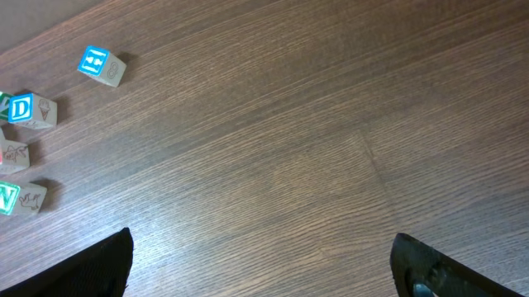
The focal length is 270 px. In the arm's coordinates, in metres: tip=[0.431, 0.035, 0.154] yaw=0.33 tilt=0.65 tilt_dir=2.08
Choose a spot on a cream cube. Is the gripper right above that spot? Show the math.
Cream cube: pixel (15, 153)
Where the gripper would land: (285, 221)
Offset right in the image ≈ -0.300 m
Offset up in the image ≈ 0.068 m
Image right, in the arm's axes = (cos(yaw), sin(yaw)) = (cos(0.33), sin(0.33)) = (0.946, 0.324)
Image up, in the arm's axes = (-sin(yaw), cos(yaw)) = (-0.324, 0.946)
Move = offset right * image right + offset up * image up = -0.300 * (0.946, 0.324) + 0.068 * (-0.324, 0.946) = (-0.306, -0.033) m
Goal = tip + move = (0.431, 0.035) + (-0.306, -0.033) = (0.125, 0.002) m
Distance to move = sqrt((-0.306)^2 + (-0.033)^2) = 0.308 m
Lined up (within 0.02 m)? 0.308 >= 0.02, so no
